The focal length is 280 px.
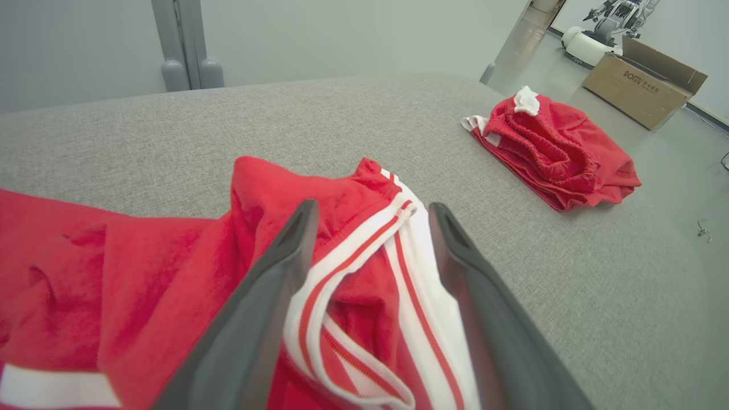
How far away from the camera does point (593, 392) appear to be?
166mm

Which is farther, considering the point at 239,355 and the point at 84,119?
the point at 84,119

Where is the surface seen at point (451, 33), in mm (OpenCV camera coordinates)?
(273, -504, 848)

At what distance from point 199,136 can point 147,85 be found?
1.454 ft

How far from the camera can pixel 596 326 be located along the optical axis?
0.198m

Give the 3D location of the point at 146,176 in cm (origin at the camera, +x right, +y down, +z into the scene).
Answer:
(-14.0, -1.3, 17.6)

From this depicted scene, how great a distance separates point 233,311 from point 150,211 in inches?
5.35

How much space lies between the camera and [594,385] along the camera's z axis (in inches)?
6.63

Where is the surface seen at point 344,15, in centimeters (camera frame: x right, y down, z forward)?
(-4.2, -41.7, 63.4)

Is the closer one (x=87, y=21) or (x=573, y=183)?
(x=573, y=183)

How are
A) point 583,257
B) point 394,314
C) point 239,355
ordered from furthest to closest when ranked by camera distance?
1. point 583,257
2. point 394,314
3. point 239,355

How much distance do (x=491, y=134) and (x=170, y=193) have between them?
0.991 ft

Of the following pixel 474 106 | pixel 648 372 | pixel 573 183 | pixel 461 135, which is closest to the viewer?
pixel 648 372

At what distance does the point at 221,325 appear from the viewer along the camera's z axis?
2.39 inches

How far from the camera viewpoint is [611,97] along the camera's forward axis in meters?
1.782

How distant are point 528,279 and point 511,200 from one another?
0.271 ft

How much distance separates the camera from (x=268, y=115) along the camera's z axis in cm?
25.7

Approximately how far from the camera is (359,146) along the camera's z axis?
25.4 cm

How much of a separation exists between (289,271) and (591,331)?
233mm

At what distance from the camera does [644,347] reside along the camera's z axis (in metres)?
0.203

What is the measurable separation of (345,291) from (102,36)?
59.7 cm

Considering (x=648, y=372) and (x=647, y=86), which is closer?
(x=648, y=372)

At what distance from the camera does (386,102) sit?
1.092 ft
